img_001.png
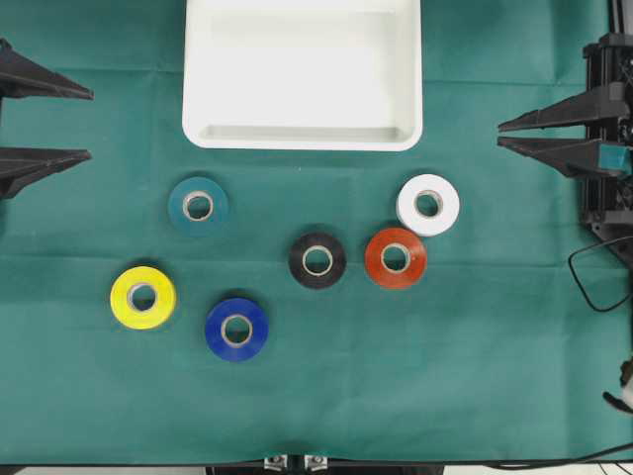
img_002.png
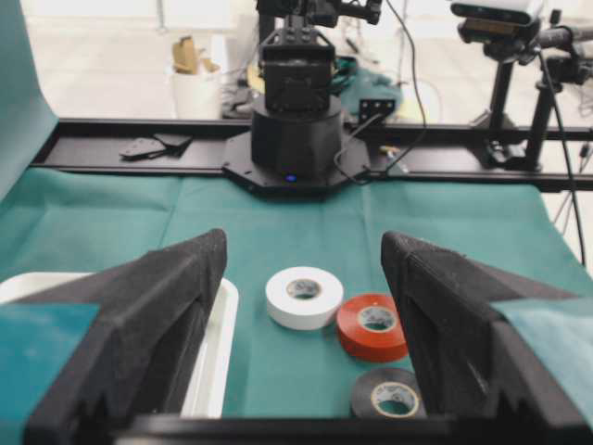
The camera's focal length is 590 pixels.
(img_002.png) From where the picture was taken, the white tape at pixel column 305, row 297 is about 60.1 cm away.
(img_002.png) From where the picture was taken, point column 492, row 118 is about 88.1 cm away.
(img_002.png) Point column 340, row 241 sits 69.6 cm from the camera.
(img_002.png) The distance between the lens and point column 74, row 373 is 8.9 cm.
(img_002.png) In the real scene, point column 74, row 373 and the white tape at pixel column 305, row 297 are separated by 51.7 cm, point to point.
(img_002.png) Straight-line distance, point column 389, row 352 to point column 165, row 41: 351.0 cm.
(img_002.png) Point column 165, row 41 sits 369.8 cm from the camera.
